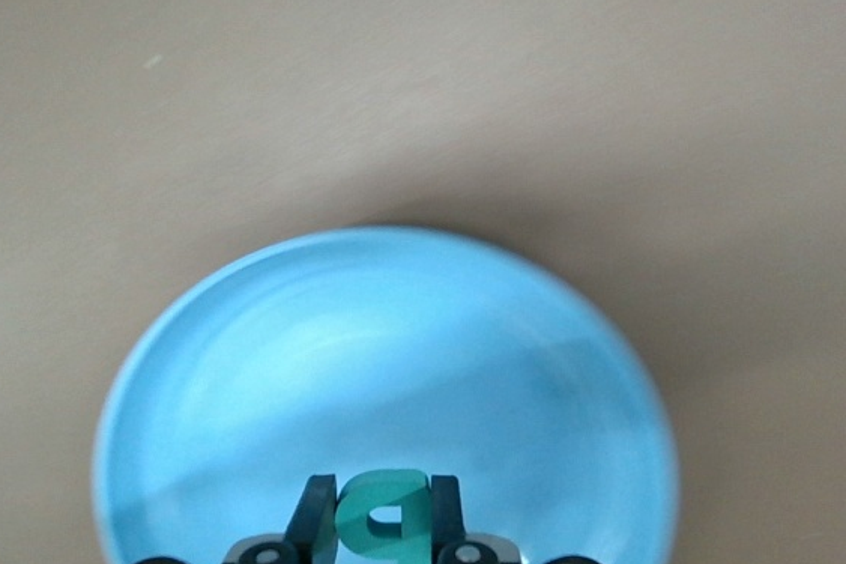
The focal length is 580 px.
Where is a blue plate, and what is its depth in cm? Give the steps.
Position in the image: (355, 351)
Opposite edges: (110, 393), (664, 415)
Size in the image = sqrt((664 - 110)^2 + (415 - 393)^2) = 554 px
Actual size ≈ 18.2 cm
Distance from the camera = focal length * actual size / size in the image = 580 * 18.2 / 554 = 19.1 cm
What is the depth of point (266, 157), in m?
0.20
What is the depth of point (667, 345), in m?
0.21
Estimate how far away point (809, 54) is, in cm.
18.8
